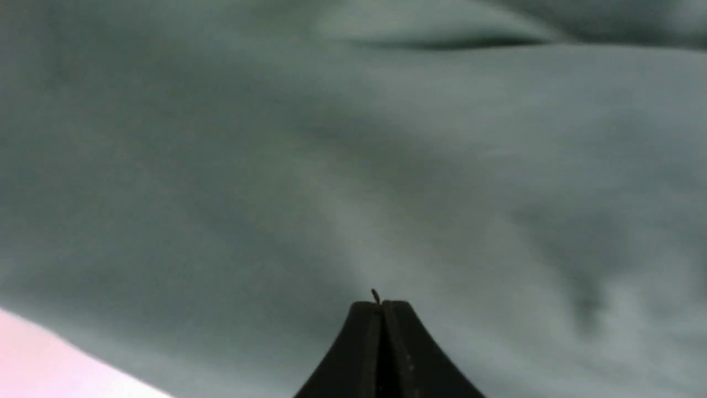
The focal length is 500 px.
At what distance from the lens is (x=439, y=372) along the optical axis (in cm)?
8.3

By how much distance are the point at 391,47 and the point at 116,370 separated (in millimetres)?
150

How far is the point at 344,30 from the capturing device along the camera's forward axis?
0.539ft

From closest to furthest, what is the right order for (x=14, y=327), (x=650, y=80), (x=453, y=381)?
(x=453, y=381) < (x=650, y=80) < (x=14, y=327)

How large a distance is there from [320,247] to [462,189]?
5.3 cm

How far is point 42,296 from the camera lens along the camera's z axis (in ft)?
0.589

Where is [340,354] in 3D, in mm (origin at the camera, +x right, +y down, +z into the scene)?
(-4, 26, 90)

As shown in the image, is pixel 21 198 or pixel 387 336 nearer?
pixel 387 336

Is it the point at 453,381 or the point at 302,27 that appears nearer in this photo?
the point at 453,381

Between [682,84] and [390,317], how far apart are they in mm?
117

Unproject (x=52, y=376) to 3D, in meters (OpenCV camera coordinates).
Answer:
(-0.116, 0.063, 0.187)

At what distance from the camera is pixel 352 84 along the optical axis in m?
0.169

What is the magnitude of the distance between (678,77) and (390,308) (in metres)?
0.114

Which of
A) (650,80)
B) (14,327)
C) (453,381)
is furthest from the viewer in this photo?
(14,327)

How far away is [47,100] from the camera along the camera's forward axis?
0.594 ft

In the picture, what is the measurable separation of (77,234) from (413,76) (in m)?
0.132

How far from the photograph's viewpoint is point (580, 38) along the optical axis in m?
0.157

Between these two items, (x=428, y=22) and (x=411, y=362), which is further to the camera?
(x=428, y=22)

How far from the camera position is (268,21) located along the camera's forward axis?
0.170m

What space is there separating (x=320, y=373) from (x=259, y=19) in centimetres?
12.9

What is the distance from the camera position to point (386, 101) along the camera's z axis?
0.554 feet

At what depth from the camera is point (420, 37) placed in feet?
0.531

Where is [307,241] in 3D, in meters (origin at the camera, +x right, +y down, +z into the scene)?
(-0.020, 0.012, 0.175)
